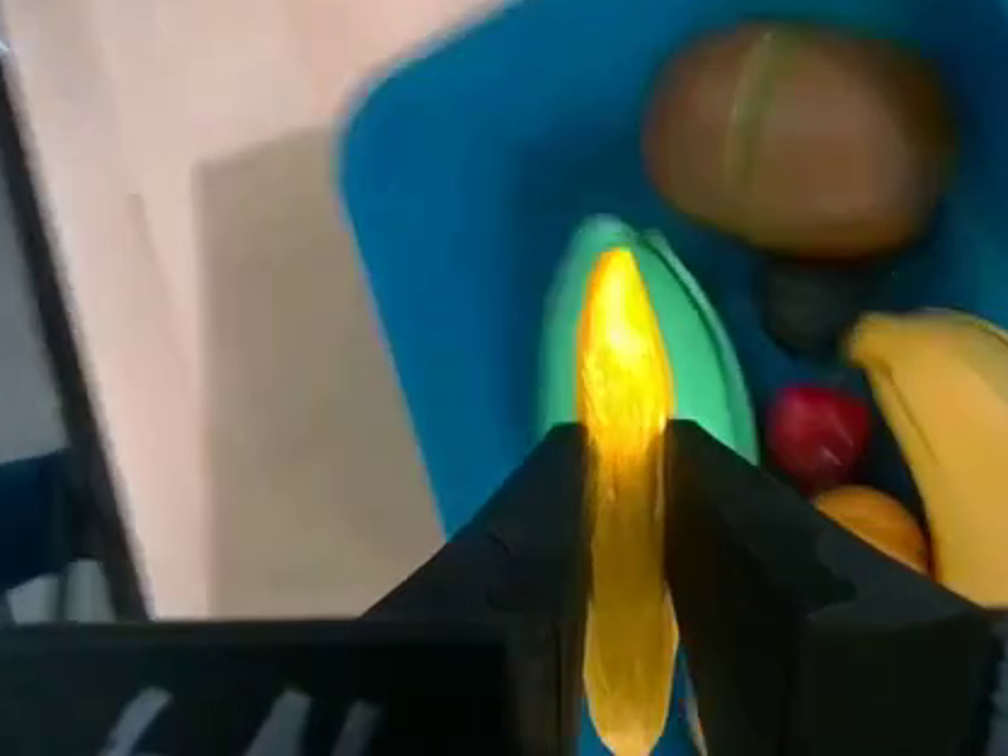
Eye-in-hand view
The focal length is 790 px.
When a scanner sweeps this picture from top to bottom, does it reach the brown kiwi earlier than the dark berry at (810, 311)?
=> yes
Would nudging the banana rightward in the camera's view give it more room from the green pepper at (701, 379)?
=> yes
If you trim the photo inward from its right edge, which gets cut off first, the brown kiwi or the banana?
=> the banana
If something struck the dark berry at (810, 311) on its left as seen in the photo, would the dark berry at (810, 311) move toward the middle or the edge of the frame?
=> the edge
